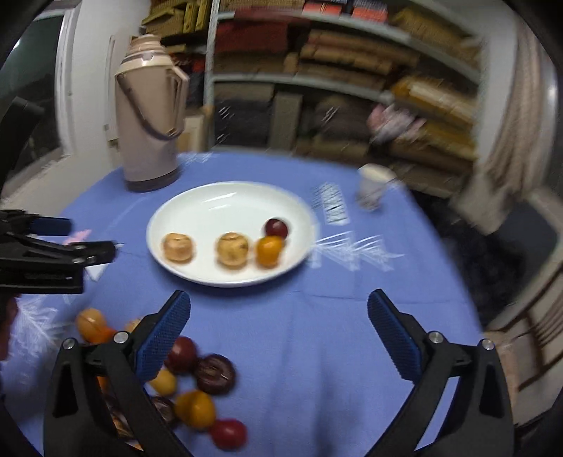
Suppose a robot must pull the paper cup at [374, 176], not push it, so it ends up further off-centre in the image. Which side of the paper cup at [374, 176] should the gripper hold, right or left?
right
If the beige thermos jug at [151, 88] tows the orange fruit at [268, 246] behind it, which way is the pair heading in the image, left or right?
left
If you stood in front of the camera, facing it, which way, right or left, would you turn your head to look straight at the beige thermos jug at [151, 88]?
right
If the paper cup at [374, 176] were pushed directly away from the centre of the photo, which way would it move in the image, left or right?
right
